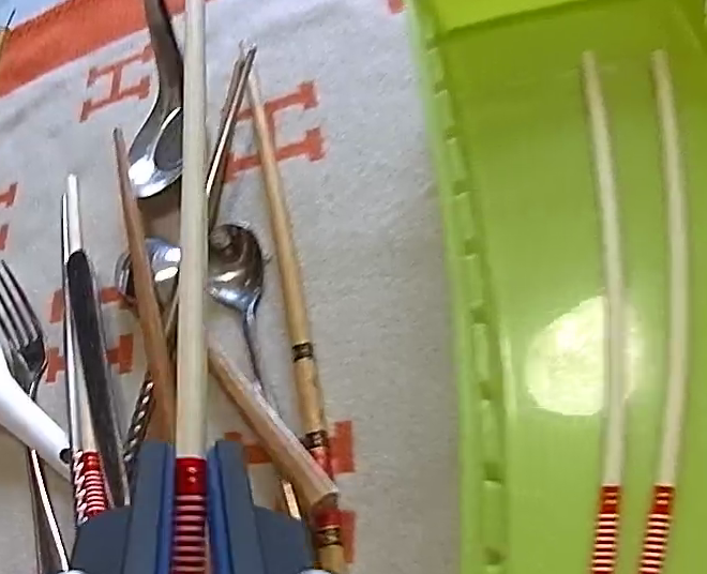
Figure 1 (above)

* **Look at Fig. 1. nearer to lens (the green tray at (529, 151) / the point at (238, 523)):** point at (238, 523)
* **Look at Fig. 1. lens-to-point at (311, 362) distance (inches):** 8.4
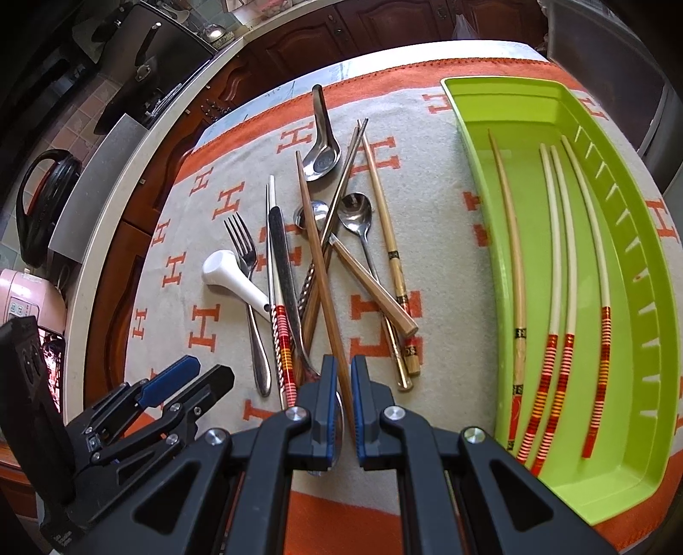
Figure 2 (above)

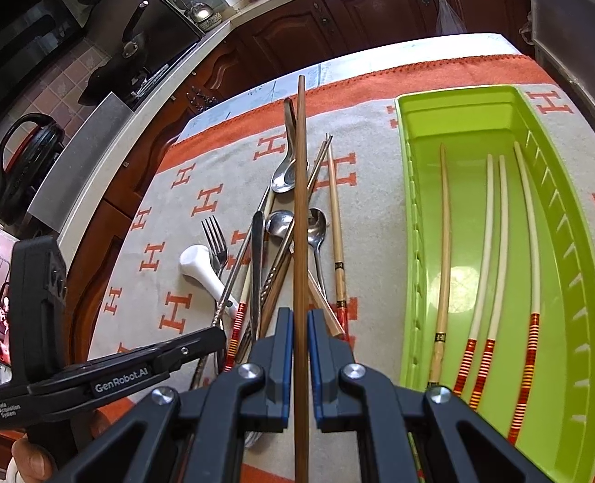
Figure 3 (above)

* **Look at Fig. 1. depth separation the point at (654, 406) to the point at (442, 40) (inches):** 3.2
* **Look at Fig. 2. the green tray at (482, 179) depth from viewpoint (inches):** 4.4
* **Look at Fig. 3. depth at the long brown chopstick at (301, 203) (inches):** 5.3
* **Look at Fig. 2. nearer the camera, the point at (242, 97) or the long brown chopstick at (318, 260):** long brown chopstick at (318, 260)
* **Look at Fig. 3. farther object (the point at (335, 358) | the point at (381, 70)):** point at (381, 70)
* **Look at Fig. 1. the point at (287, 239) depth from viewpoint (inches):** 9.4
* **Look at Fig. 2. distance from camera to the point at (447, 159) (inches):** 6.9
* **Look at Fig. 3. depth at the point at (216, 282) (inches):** 10.0
